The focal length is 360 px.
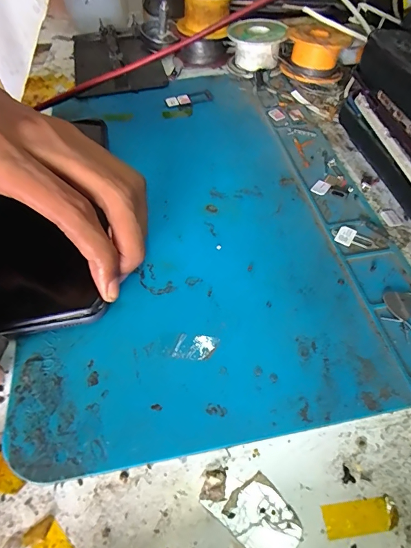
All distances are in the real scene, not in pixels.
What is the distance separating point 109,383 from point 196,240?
0.300ft

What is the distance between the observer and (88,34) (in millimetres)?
375

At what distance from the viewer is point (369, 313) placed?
173 mm

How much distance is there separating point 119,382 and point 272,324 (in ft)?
0.24

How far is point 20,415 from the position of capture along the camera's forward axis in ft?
0.48

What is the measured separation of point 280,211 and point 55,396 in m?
0.15

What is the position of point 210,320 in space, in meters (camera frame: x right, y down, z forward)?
(0.003, 0.022, 0.175)

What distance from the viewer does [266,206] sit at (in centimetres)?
22.2

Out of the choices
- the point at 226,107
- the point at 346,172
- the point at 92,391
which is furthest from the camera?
the point at 226,107

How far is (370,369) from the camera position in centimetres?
15.7

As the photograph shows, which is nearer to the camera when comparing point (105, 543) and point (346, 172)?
point (105, 543)

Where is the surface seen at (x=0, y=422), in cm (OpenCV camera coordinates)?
(-8.4, 6.1, 14.9)

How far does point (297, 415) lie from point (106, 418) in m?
0.08

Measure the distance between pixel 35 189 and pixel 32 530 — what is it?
126 millimetres

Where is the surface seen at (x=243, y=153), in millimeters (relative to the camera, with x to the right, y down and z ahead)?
(27, -86, 257)

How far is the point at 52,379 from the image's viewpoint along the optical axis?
0.16m

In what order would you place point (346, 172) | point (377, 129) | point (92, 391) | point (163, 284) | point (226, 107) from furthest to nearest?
point (226, 107)
point (346, 172)
point (377, 129)
point (163, 284)
point (92, 391)

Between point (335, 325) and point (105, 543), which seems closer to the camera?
point (105, 543)

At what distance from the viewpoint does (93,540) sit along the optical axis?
124 mm

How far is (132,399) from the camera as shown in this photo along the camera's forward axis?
0.15 metres

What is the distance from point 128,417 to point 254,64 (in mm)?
310

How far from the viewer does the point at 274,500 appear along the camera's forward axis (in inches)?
5.13

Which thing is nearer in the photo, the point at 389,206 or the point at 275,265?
the point at 275,265
